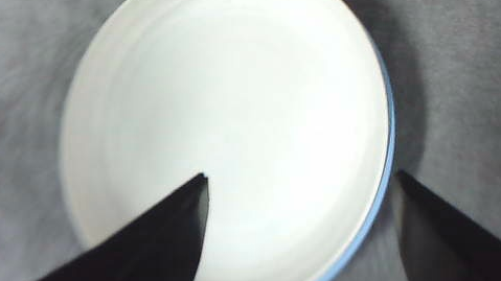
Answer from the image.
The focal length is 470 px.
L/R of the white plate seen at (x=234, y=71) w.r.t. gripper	left
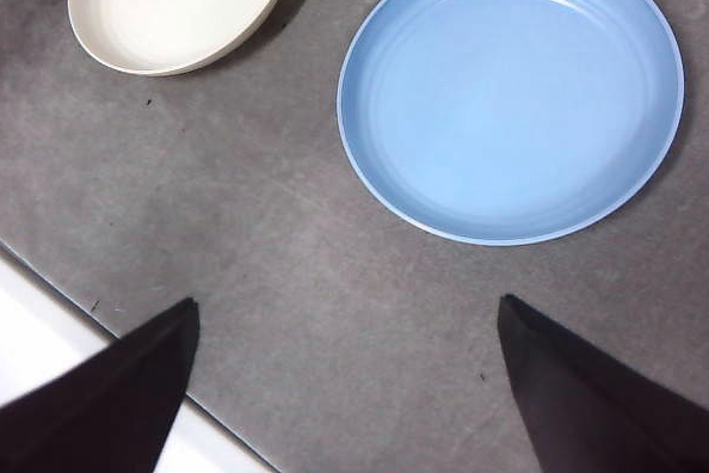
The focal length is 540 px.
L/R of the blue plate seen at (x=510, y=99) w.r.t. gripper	right
